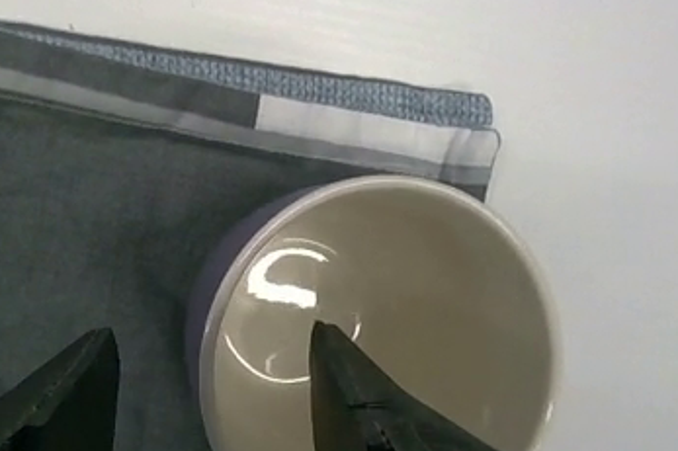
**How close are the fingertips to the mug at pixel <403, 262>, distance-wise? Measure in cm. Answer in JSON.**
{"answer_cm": 9.3}

